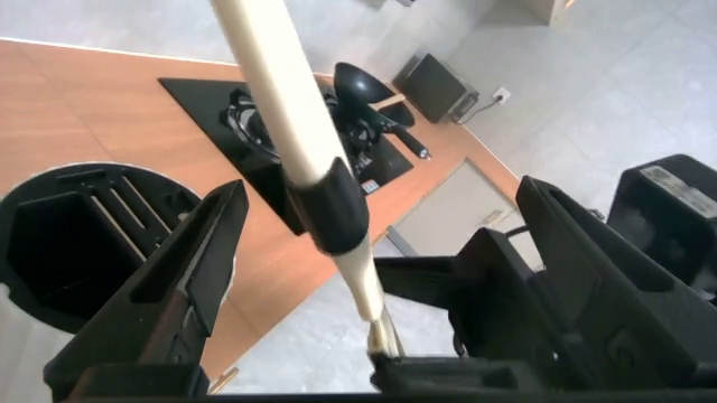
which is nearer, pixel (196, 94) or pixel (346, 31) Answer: Pixel (196, 94)
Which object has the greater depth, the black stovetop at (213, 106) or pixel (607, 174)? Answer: Pixel (607, 174)
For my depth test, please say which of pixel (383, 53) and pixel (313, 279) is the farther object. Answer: Pixel (383, 53)
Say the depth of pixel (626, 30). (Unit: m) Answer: Approx. 1.67 metres
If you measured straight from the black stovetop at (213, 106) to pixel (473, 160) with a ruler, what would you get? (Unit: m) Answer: Approx. 1.32 metres
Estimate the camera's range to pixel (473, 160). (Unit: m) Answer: Approx. 1.77 metres
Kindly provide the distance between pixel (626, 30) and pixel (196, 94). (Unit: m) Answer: Approx. 1.92 metres
